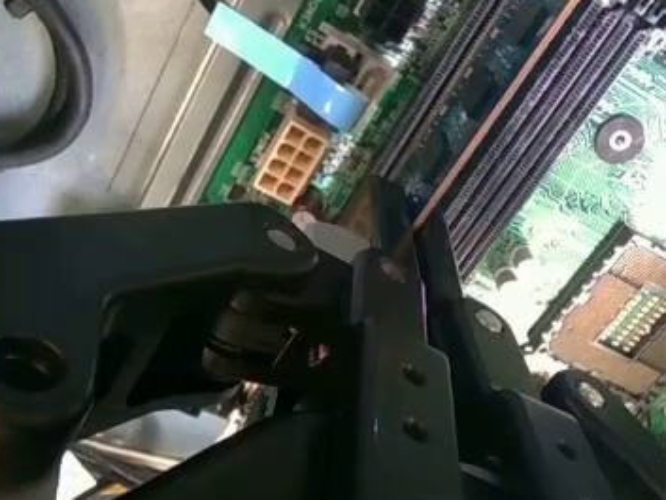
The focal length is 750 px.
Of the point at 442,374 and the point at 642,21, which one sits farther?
the point at 642,21

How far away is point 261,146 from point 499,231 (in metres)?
0.061

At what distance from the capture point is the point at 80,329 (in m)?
0.077

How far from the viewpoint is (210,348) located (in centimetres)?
10.8

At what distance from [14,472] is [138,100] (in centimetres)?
13.2

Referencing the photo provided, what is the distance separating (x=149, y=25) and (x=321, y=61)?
4.8cm

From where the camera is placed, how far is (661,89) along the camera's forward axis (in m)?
0.170

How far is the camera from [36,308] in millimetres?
77

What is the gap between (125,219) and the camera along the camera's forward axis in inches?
3.87

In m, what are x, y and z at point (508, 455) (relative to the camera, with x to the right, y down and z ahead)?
(0.021, 0.025, 0.090)

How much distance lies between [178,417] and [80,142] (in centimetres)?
9.0

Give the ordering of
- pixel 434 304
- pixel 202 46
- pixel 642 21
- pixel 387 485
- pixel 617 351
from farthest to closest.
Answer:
pixel 617 351
pixel 202 46
pixel 642 21
pixel 434 304
pixel 387 485

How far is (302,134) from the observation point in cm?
16.4

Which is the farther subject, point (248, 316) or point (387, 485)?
point (248, 316)

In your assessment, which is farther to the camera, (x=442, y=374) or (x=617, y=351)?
(x=617, y=351)

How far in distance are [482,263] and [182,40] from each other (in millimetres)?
92

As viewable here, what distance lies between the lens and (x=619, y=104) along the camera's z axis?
0.563 feet

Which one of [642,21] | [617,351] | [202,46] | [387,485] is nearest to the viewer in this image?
[387,485]

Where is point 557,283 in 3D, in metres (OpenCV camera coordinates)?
(0.059, 0.009, 0.195)

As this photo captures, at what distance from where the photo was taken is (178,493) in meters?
0.071

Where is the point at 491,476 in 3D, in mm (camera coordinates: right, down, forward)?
(20, 28, 91)

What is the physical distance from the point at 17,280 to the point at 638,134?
0.478 feet

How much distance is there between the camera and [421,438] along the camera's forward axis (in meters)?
0.083
